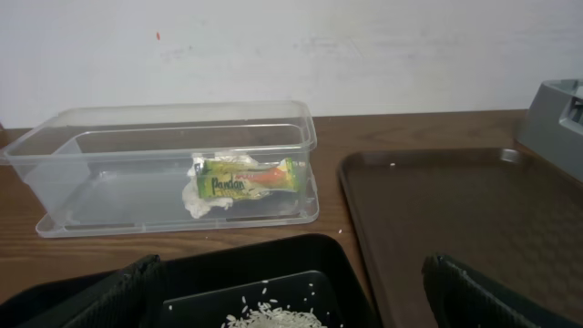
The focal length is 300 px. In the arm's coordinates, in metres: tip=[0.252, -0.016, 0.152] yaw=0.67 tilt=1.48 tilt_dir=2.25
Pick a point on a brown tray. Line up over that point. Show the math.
Brown tray: pixel (480, 205)
Spot straight below the gripper: below the image
Error right in the image ≈ 0.236 m
Error up in the image ≈ 0.228 m
Image right, in the arm's axes = (cos(yaw), sin(yaw)) = (cos(0.67), sin(0.67)) = (0.784, 0.621)
Image up, in the arm's axes = (-sin(yaw), cos(yaw)) = (-0.621, 0.784)
Move = error right · image right + error up · image up = 0.236 · (0.784, 0.621) + 0.228 · (-0.621, 0.784) = (0.043, 0.325) m
Goal = tip + move = (0.252, -0.016) + (0.043, 0.325) = (0.295, 0.309) m
Distance to move = √(0.043² + 0.325²) = 0.328 m
Lined up before the move (within 0.02 m)? 0.328 ≥ 0.02, so no
